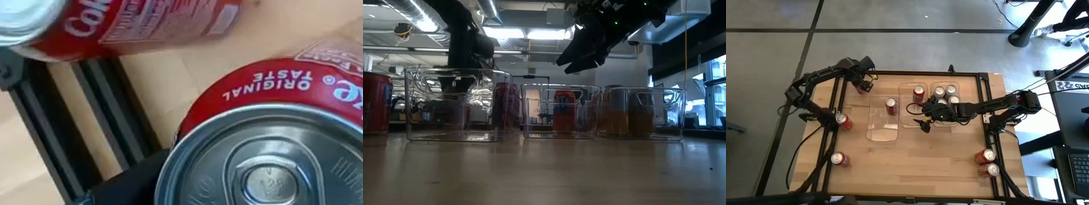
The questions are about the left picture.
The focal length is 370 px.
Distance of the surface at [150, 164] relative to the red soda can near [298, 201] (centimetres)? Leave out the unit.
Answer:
4.3
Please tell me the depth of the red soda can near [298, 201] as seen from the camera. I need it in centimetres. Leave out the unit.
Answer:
6.1
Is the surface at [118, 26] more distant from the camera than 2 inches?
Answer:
Yep
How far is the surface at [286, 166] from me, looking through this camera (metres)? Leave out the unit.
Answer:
0.061
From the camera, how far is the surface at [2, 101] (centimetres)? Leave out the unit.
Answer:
27.8
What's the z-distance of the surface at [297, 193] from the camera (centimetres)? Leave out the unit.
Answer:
6.1
